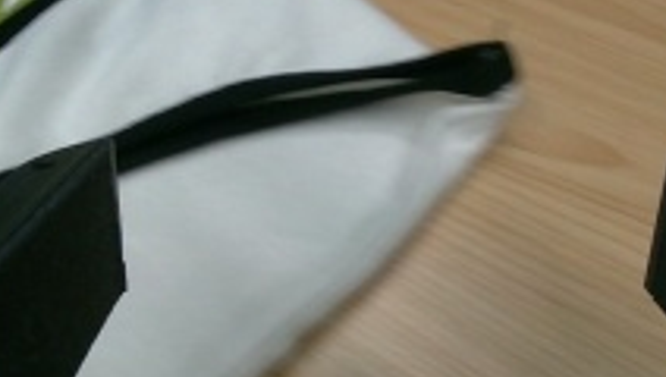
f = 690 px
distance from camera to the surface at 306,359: 149mm
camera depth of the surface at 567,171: 179mm
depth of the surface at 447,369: 148mm
